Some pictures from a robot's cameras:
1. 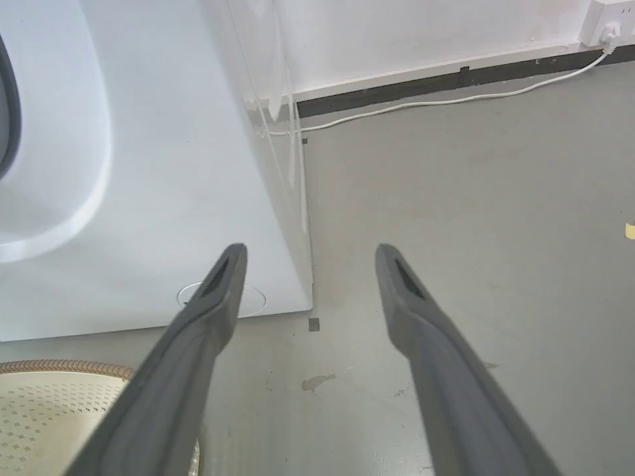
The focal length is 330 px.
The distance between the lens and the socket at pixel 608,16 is 69.7 cm.
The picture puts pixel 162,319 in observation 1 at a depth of 45.7 cm.
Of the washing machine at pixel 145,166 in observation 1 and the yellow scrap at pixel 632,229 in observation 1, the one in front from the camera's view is the washing machine.
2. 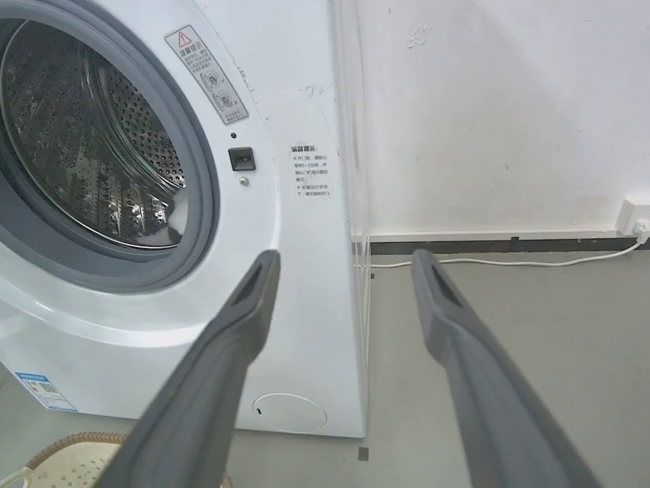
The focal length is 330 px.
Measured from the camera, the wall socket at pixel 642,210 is 78.0 cm away.
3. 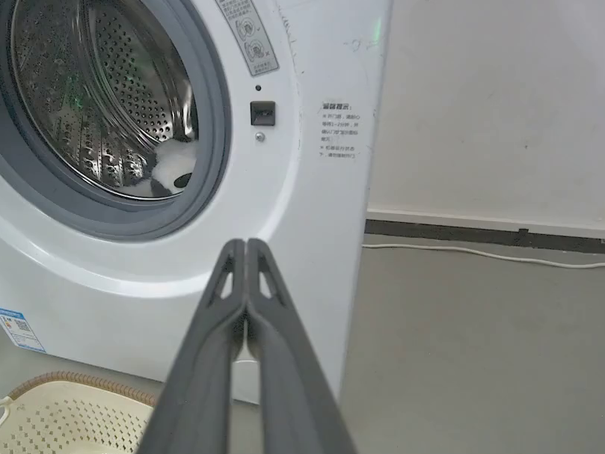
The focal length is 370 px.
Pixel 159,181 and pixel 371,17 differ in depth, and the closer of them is pixel 371,17.
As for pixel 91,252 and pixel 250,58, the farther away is pixel 91,252.
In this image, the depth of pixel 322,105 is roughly 32.7 cm.
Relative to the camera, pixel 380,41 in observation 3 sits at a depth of 30.0 cm.
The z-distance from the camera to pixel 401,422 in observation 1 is 40.2 cm.
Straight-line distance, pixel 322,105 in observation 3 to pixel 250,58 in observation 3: 7.8 cm.
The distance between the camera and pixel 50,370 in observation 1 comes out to 33.6 cm.
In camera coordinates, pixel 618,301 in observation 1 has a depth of 46.3 cm.
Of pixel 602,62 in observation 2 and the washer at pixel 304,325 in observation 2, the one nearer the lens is the washer at pixel 304,325 in observation 2.
